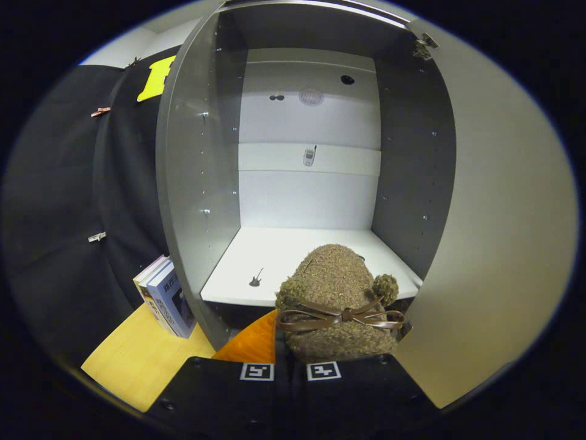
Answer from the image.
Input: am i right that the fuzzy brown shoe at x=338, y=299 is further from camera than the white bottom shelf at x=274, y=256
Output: no
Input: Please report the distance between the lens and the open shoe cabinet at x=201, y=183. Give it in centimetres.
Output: 25.3 centimetres
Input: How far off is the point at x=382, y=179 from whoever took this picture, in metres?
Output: 0.435 metres
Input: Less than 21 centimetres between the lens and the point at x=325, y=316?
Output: yes
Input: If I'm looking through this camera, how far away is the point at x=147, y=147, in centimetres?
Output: 56.4 centimetres
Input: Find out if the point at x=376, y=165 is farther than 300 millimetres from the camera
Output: yes
